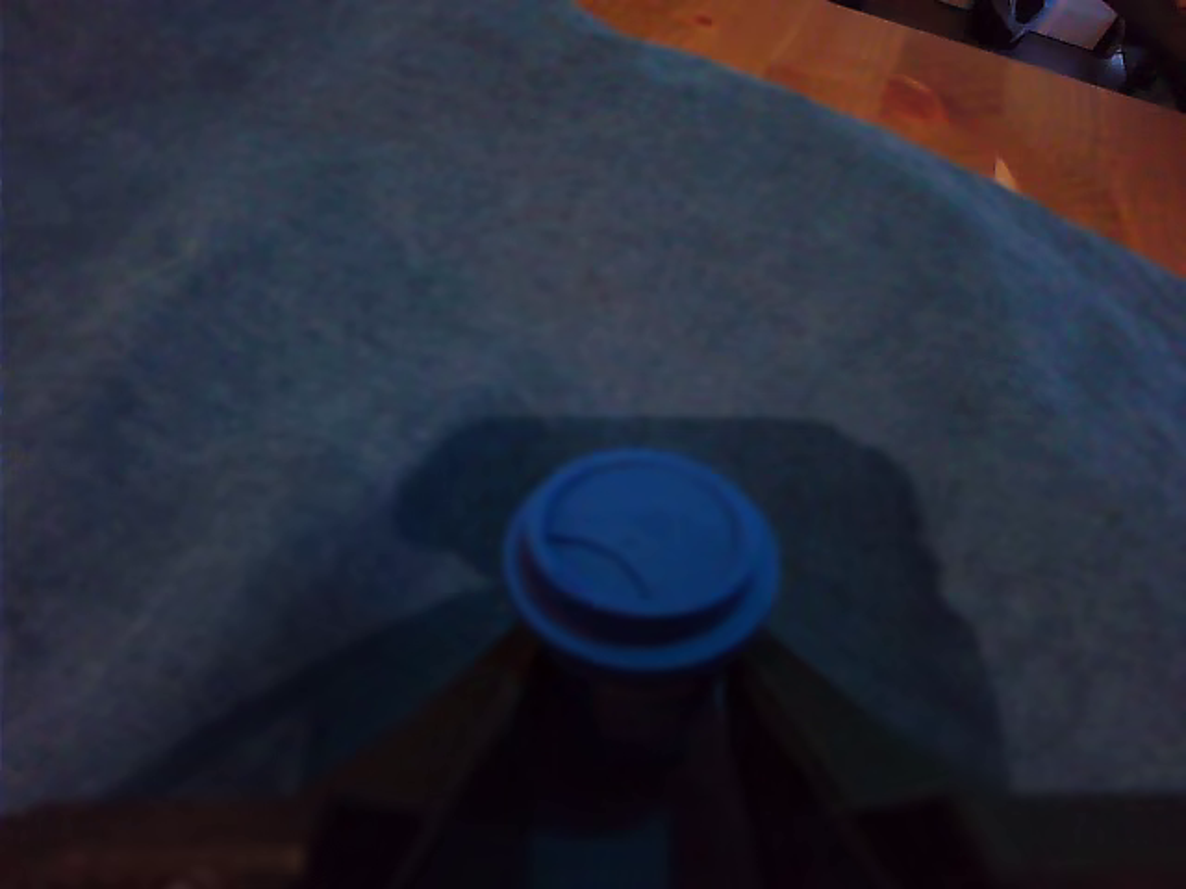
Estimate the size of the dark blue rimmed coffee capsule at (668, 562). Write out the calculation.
True size ≈ 3.4 cm
Opposite edges: (503, 562), (781, 562)
Size in pixels = 781 − 503 = 278 px
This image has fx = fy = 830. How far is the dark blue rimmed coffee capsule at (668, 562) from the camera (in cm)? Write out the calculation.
Depth = focal length × true size / size in pixels = 830 × 3.4 / 278 = 10.2 cm
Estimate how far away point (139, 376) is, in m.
0.15
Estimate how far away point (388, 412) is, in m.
0.15
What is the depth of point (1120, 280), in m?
0.21
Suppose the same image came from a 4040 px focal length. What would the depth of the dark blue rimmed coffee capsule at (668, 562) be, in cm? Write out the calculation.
Depth = focal length × true size / size in pixels = 4040 × 3.4 / 278 = 49.4 cm
